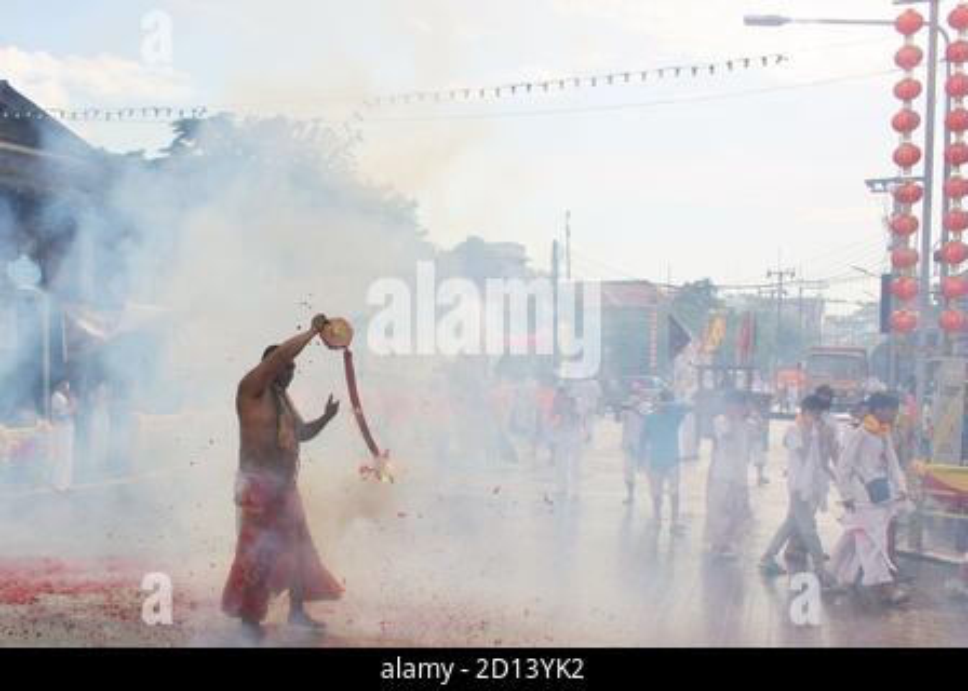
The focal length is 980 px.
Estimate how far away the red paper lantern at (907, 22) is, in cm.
958.6
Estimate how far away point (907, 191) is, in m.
9.81
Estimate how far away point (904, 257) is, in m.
9.98
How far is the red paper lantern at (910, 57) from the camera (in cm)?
978.1
